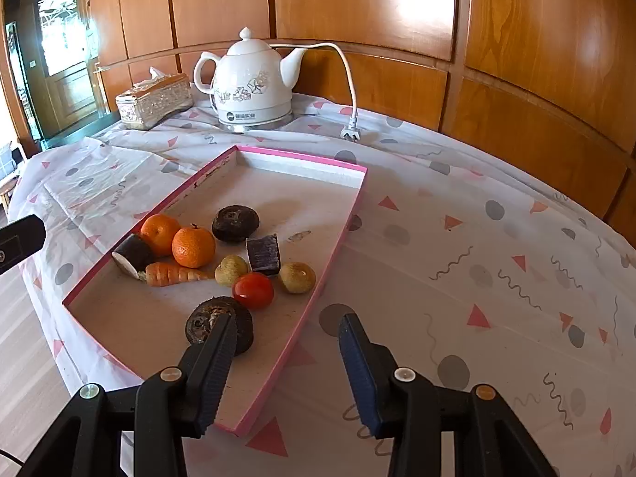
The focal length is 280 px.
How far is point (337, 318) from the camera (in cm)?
21.3
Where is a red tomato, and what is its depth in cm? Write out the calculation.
Location: (254, 290)
Endpoints: (237, 278), (271, 302)
Size in pixels = sqrt((271 - 237)**2 + (302 - 278)**2) = 42 px
Real size ~ 3.1 cm
Distance = focal length * real size / size in pixels = 280 * 3.1 / 42 = 20.7 cm
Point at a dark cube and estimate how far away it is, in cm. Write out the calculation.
Location: (264, 253)
Endpoints: (249, 258), (279, 254)
Size in pixels = sqrt((279 - 249)**2 + (258 - 254)**2) = 30 px
Real size ~ 2.4 cm
Distance = focal length * real size / size in pixels = 280 * 2.4 / 30 = 22.4 cm
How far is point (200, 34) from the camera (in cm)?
59.3
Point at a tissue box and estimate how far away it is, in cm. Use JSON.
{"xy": [155, 99], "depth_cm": 55.3}
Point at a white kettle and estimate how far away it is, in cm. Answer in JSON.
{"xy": [251, 82], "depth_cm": 42.7}
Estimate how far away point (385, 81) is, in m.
0.434
